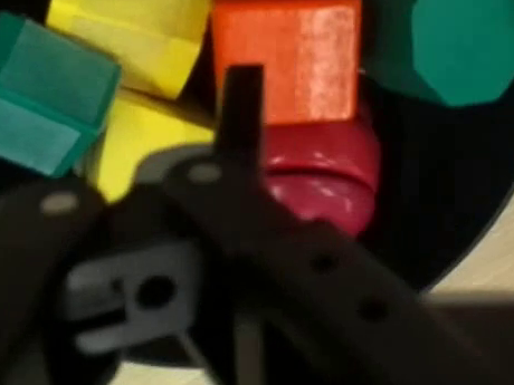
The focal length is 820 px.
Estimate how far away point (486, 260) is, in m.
0.327
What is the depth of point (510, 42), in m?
0.223
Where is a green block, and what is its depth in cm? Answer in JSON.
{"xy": [29, 108], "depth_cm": 20.2}
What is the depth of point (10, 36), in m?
0.208
